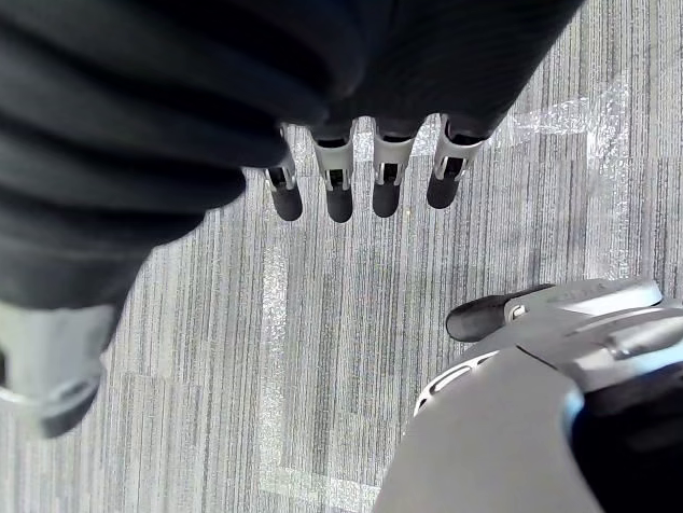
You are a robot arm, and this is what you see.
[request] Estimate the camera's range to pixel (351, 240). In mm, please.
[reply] Looks like 605 millimetres.
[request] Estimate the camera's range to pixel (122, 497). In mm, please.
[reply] Looks like 752 millimetres.
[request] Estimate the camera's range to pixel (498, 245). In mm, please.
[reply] Looks like 538 millimetres.
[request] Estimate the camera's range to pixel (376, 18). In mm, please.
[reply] Looks like 59 millimetres.
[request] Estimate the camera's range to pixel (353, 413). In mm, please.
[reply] Looks like 599 millimetres.
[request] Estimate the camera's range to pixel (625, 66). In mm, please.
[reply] Looks like 503 millimetres.
